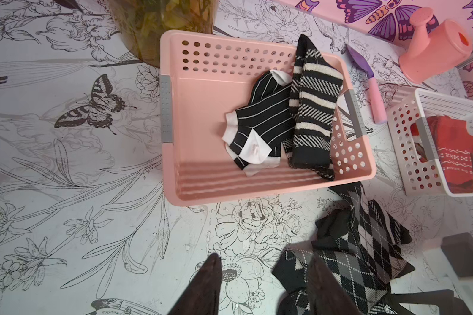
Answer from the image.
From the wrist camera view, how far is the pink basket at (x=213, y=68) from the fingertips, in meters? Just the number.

0.301

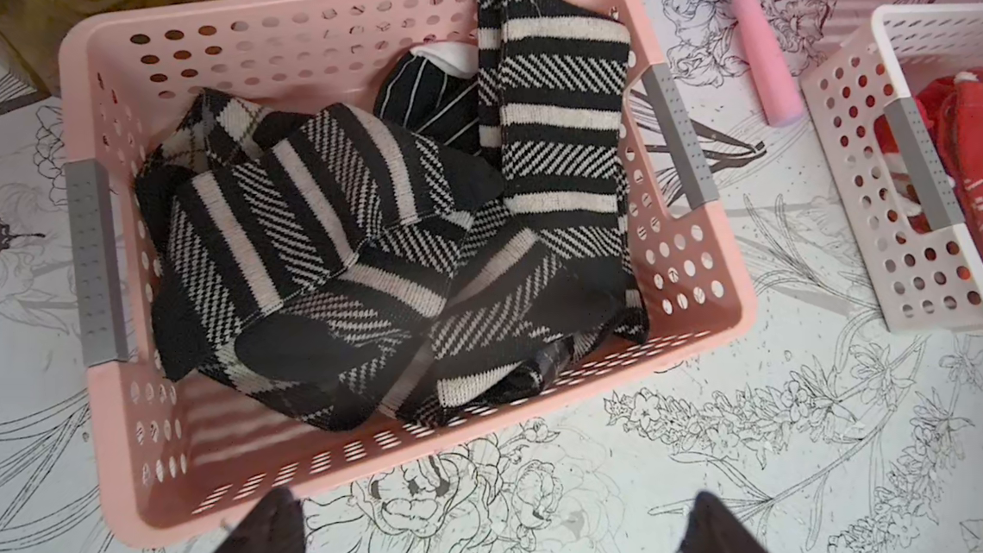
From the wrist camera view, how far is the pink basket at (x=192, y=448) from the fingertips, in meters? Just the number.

0.248

